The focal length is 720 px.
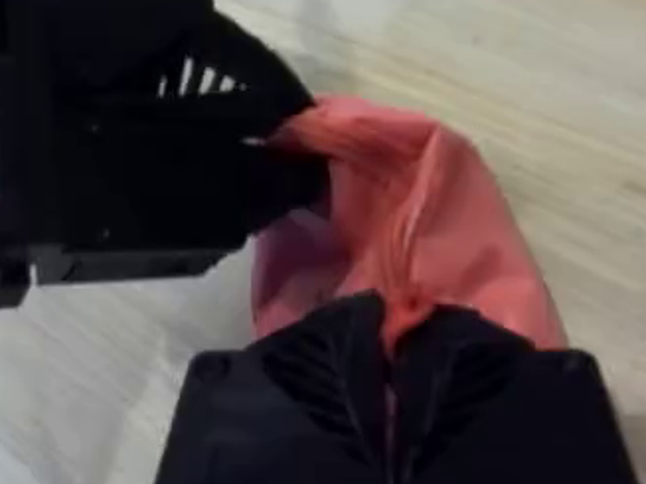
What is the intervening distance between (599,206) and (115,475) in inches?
9.33

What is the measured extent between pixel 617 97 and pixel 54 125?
225mm

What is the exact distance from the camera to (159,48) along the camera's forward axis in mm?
215

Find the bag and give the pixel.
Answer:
[417,224]

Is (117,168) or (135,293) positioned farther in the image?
(135,293)

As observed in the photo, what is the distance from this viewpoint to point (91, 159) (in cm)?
19.9

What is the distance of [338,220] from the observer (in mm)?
238

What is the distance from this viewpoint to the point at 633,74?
303 millimetres

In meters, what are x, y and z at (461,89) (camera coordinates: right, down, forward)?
(0.063, -0.069, 0.326)

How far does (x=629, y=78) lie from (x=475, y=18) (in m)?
0.077

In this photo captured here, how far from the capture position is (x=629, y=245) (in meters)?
0.282

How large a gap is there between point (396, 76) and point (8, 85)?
0.628ft

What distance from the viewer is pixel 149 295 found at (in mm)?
344

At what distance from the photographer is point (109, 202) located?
0.198m

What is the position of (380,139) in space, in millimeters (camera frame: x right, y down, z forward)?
(19, -33, 232)

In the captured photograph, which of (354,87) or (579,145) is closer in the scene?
(579,145)

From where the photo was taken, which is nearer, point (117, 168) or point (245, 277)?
point (117, 168)

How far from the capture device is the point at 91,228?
0.636 feet
